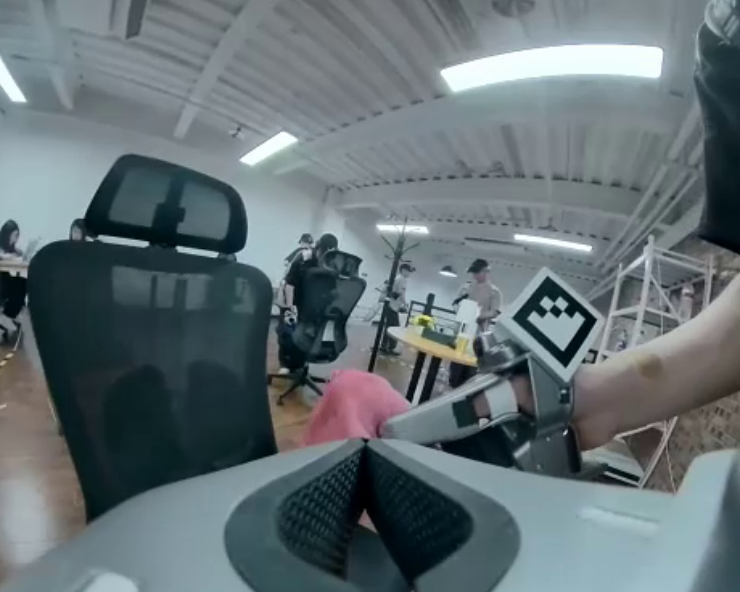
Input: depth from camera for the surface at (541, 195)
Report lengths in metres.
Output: 2.63 metres
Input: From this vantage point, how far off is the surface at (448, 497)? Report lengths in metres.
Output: 0.05 metres
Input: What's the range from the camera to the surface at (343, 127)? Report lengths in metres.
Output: 2.55 metres
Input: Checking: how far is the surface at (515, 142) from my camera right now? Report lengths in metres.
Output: 2.21 metres
